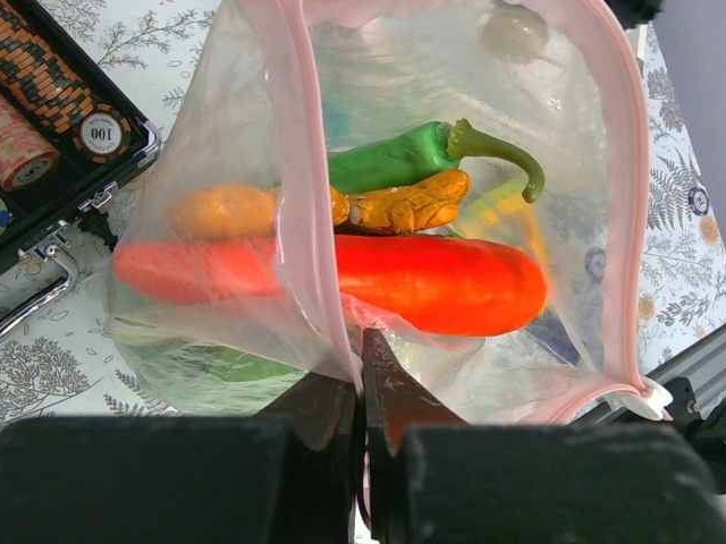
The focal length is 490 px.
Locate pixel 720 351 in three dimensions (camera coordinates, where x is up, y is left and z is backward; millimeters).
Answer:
(-104, -466, -621)

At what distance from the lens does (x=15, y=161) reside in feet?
0.966

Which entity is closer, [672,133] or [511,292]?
[511,292]

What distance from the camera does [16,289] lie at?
0.324 m

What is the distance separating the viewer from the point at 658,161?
61.8 cm

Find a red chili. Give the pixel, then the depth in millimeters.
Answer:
(441,281), 158 millimeters

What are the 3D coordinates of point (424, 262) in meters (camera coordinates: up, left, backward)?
(0.003, -0.020, -0.158)

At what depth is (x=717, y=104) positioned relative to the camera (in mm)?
638

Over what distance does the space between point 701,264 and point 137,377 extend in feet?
2.203

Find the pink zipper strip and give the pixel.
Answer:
[304,170]

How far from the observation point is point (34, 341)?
1.066 ft

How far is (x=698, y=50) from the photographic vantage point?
2.092 ft

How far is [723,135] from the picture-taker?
2.114 feet

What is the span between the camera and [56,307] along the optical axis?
33.2 centimetres

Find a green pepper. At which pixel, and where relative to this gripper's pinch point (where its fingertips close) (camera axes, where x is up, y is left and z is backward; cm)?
(396, 159), offset (6.0, -1.2, -2.3)

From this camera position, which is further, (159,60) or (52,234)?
(159,60)

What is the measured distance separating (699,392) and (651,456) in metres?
0.702

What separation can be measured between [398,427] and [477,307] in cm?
9.0

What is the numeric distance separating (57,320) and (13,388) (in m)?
0.050

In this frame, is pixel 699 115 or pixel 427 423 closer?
pixel 427 423
